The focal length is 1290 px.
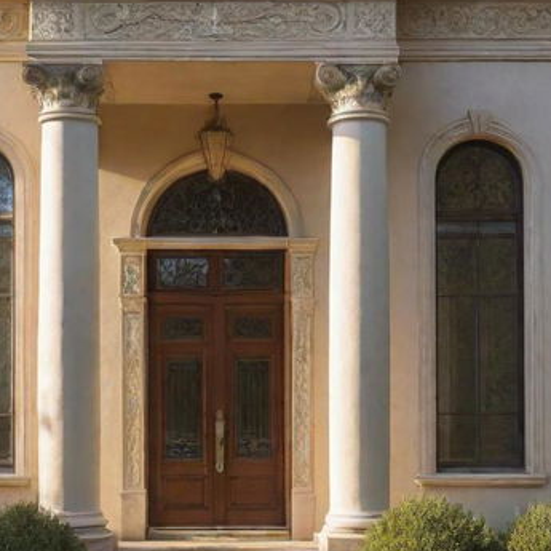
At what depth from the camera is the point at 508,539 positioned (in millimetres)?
12294

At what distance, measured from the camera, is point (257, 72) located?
12.9 metres

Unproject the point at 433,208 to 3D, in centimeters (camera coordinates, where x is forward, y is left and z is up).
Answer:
(1356, -165, 70)

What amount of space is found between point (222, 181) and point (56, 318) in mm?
2937

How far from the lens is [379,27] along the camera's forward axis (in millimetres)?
12557

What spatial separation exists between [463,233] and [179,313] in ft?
10.6

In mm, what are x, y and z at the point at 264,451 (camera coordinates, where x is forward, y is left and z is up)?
(14250, 126, -1912)

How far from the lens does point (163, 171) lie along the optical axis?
14.1 metres

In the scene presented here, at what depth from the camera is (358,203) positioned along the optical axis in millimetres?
12569

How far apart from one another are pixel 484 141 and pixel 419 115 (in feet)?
2.48

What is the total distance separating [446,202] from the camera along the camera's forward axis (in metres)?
13.7

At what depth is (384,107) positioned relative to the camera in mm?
12655

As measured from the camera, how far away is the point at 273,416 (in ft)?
46.8

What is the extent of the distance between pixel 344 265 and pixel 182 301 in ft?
8.09

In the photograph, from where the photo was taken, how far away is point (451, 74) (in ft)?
44.1

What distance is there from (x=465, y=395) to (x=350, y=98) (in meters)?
3.39

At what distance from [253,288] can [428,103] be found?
9.27 feet

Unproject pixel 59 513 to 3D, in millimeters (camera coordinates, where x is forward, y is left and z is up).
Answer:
(12225, 2029, -2234)
